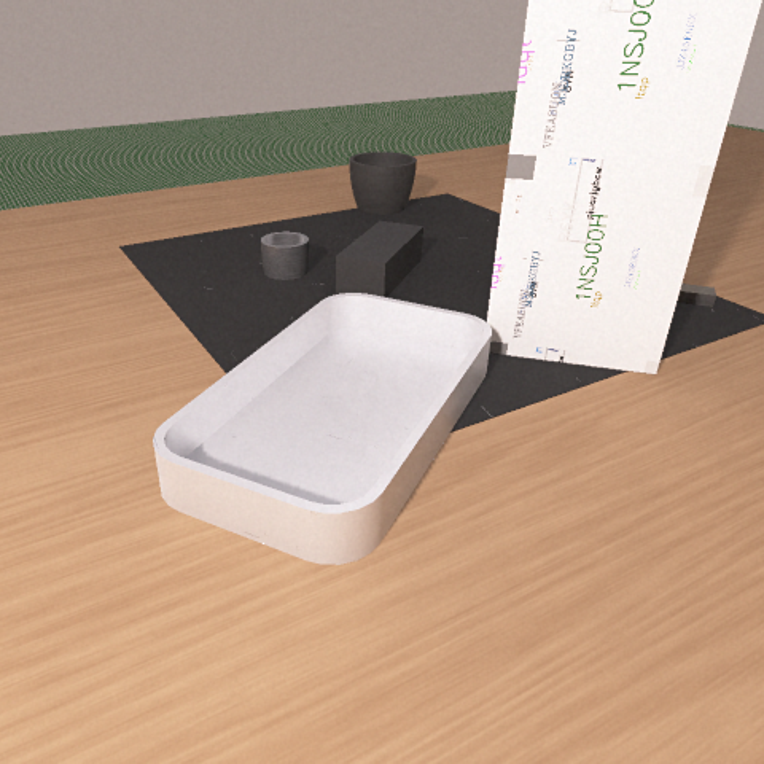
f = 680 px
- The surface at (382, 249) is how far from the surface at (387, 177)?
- Roughly 14.8 cm
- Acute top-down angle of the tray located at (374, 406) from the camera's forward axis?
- Roughly 22 deg
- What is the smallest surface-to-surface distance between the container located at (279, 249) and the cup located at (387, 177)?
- Roughly 12.5 cm
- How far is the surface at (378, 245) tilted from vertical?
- Roughly 90 deg
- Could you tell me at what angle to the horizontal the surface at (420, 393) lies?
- Roughly 0 deg
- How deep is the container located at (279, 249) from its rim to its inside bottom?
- Roughly 1.7 cm
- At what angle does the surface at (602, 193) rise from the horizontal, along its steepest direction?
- Roughly 90 deg
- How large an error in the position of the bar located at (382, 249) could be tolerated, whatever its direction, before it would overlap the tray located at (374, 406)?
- Roughly 4.5 cm
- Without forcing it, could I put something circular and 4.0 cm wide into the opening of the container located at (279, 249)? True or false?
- False
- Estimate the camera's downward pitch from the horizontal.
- Roughly 30 deg
